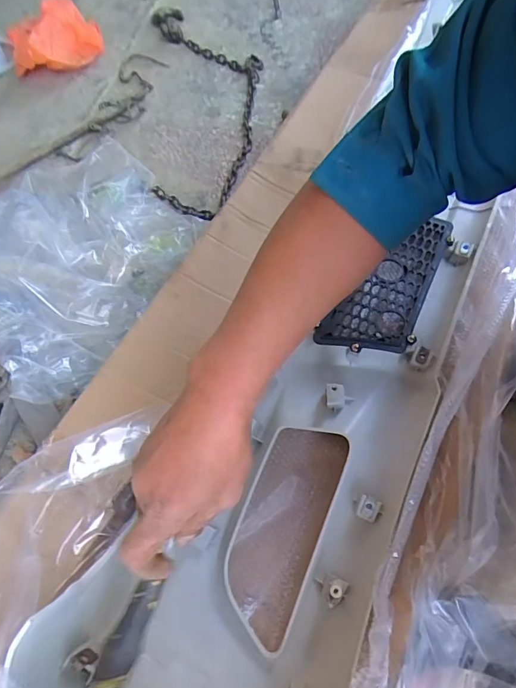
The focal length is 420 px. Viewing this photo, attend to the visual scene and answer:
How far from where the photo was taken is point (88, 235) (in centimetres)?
74.0

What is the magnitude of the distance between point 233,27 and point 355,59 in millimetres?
435

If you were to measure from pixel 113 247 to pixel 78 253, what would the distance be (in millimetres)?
59

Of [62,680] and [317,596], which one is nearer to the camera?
[62,680]

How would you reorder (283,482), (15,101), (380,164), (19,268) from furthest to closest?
(15,101) → (19,268) → (283,482) → (380,164)

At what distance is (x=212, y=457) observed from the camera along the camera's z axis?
0.311 m

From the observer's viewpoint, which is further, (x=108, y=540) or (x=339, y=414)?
(x=339, y=414)

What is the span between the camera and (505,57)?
236 millimetres

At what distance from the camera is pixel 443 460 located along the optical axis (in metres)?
0.493

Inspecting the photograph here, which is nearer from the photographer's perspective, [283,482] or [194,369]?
[194,369]

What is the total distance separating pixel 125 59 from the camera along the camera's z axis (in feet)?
3.375

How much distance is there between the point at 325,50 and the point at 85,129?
0.573 m

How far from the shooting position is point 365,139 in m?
0.315

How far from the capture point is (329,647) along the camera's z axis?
423mm

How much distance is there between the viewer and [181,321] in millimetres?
555

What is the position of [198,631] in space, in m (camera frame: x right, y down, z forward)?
(-0.062, 0.296, 0.421)

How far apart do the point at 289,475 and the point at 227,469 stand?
0.801ft

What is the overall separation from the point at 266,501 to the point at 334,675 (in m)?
0.191

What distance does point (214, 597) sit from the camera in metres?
0.449

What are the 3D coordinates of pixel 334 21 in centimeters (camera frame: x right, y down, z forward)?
(18.7, -77.9, 103.8)

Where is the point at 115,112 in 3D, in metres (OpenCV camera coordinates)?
(-0.303, -0.492, 0.922)

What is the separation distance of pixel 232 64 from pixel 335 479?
97.7cm

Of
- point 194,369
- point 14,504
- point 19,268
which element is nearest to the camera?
point 194,369
